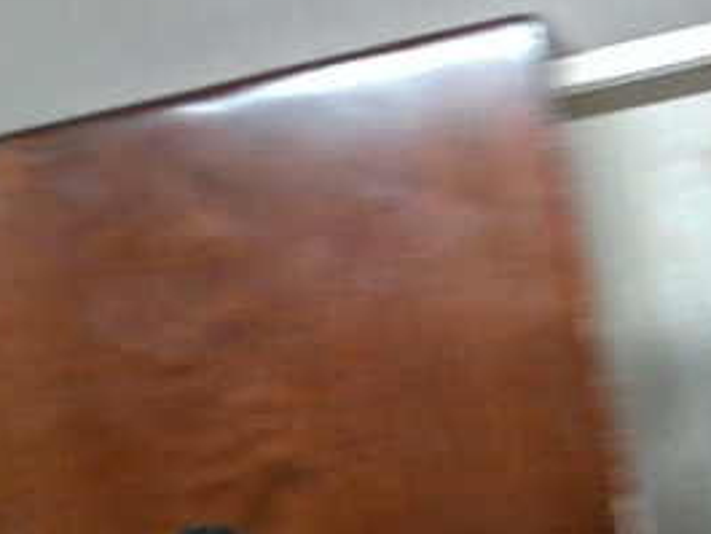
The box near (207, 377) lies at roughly 32 centimetres from the camera.
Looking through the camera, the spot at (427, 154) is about 30 centimetres away.
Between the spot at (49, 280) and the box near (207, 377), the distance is 6 centimetres.
